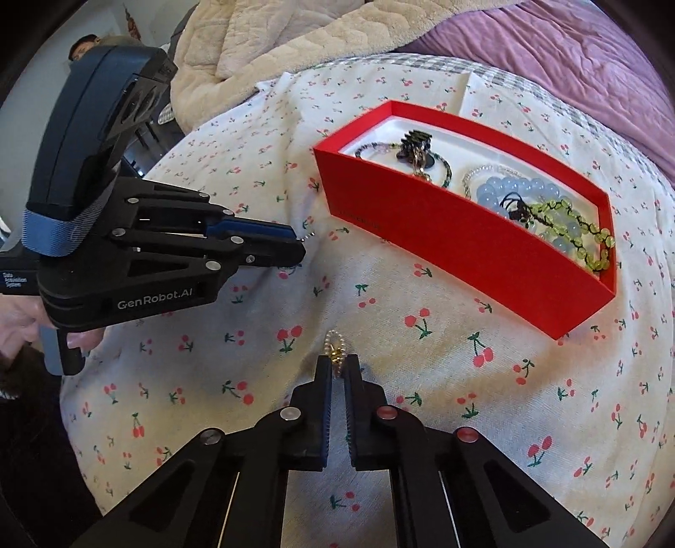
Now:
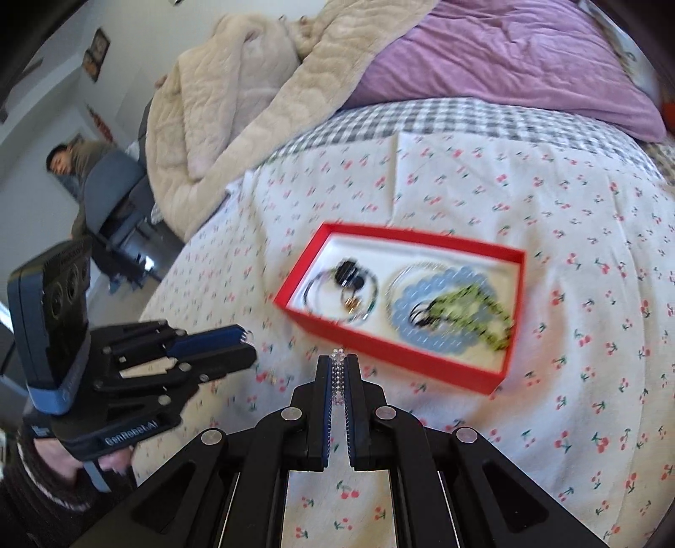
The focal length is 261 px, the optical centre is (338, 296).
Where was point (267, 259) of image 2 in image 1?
[297, 134]
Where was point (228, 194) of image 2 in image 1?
[256, 91]
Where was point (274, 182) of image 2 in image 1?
[315, 83]
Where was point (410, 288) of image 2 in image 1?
[495, 179]
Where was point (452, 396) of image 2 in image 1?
[522, 329]
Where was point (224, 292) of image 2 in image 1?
[228, 166]
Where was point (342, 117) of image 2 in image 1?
[402, 54]
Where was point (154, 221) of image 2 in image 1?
[161, 122]
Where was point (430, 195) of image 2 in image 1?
hidden
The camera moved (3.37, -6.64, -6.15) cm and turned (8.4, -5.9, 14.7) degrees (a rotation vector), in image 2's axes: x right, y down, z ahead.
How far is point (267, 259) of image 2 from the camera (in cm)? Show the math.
Match in image 1: (297, 134)
Lens distortion: too large to triangulate
Depth ≈ 29.9 cm
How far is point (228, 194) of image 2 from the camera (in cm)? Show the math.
Match in image 1: (256, 91)
Lens distortion: too large to triangulate
Depth ≈ 51.2 cm
